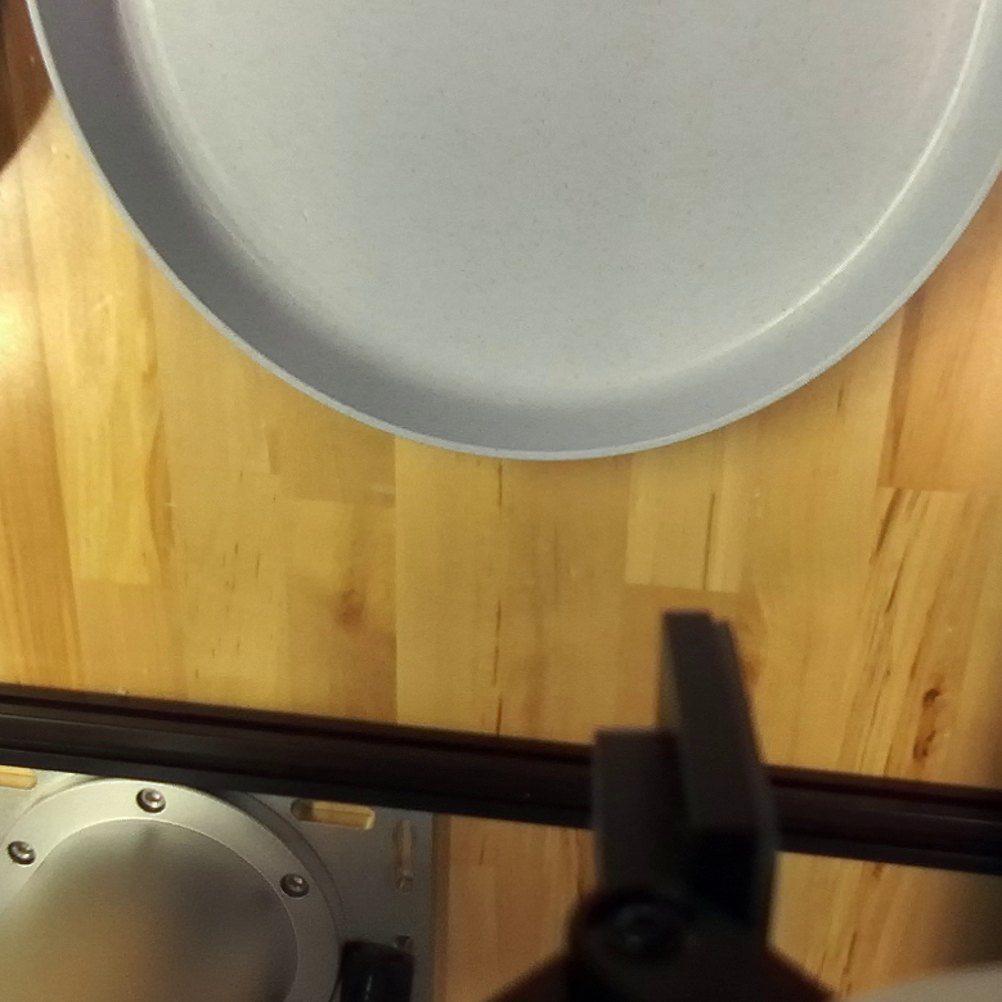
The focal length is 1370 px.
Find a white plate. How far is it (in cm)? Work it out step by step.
Position in the image: (540, 219)
Opposite edges: (139, 228), (961, 228)
Size in pixels = 961 - 139 = 822 px
True size ≈ 21.3 cm
Distance = focal length × true size / size in pixels = 1370 × 21.3 / 822 = 35.5 cm
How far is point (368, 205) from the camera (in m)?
0.370
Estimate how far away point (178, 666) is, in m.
0.448
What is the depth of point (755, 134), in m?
0.351
